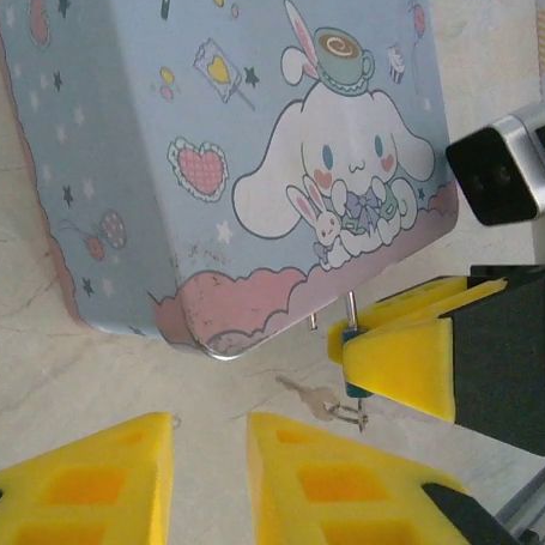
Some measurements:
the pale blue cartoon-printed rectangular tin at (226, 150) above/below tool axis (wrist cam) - Up 4.2 centimetres
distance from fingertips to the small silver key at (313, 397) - 18.5 centimetres
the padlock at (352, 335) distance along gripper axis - 8.4 centimetres
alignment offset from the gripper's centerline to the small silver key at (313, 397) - Right 5.9 centimetres / down 11.3 centimetres
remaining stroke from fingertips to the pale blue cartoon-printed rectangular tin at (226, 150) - 6.2 centimetres
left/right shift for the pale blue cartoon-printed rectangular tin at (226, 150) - Right 0.5 centimetres
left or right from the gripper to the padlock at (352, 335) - Right
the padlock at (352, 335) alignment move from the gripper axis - Right 5.7 centimetres / down 3.5 centimetres
